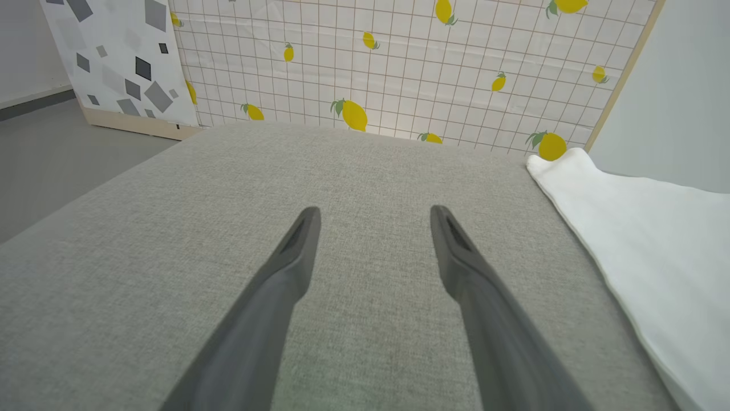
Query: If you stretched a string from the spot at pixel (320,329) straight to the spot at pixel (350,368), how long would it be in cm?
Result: 2.5 cm
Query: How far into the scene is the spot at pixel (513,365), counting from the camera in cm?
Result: 6.1 cm
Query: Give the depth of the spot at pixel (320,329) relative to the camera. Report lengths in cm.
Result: 14.7 cm
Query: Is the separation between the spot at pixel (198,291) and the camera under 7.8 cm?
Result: no
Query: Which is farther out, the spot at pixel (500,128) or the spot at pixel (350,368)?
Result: the spot at pixel (500,128)
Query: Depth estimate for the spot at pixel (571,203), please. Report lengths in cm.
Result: 24.6 cm
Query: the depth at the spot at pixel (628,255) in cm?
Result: 19.9 cm
